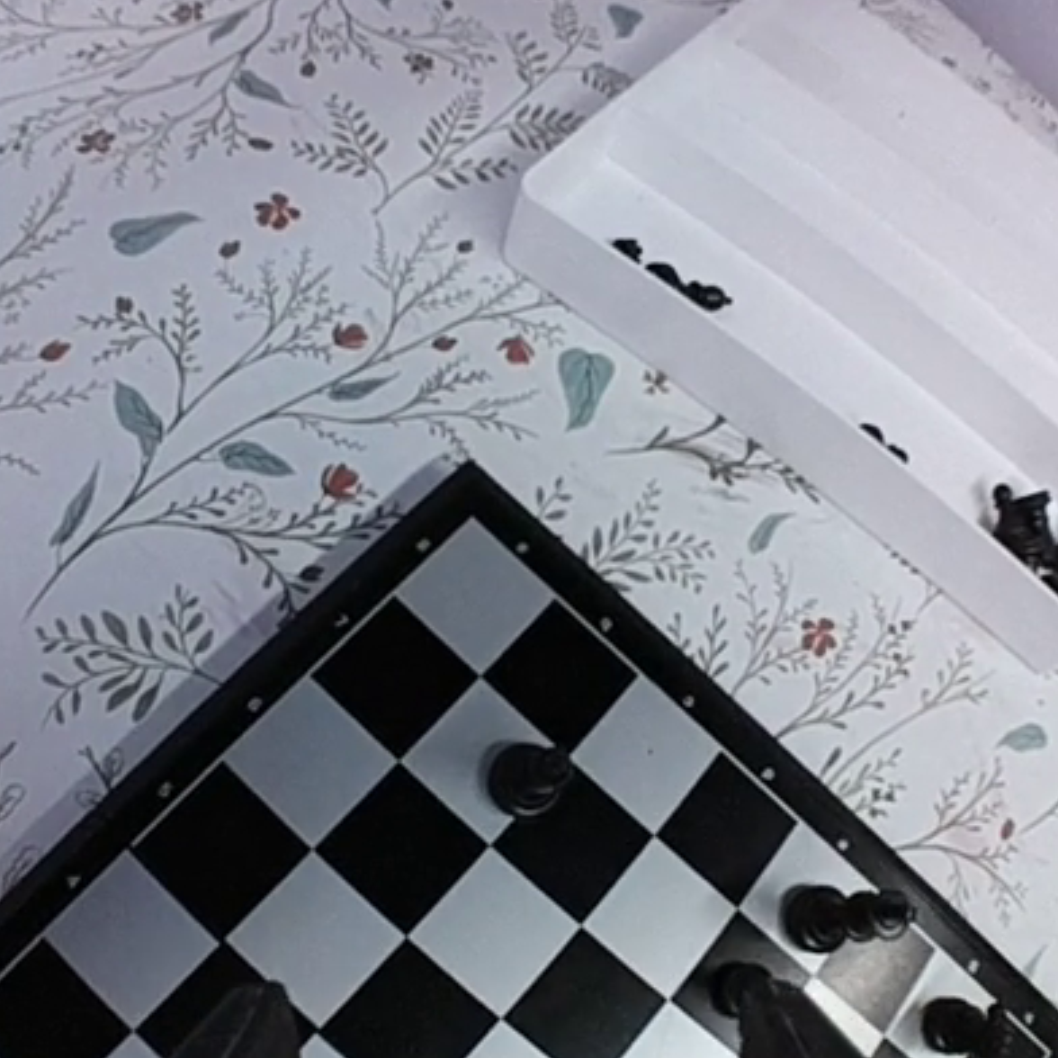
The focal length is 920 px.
The camera is separated from the black pawn @ (x=527, y=773) by 23 centimetres.
Width-wise, the black pawn @ (x=527, y=773) comes in at 2 centimetres.
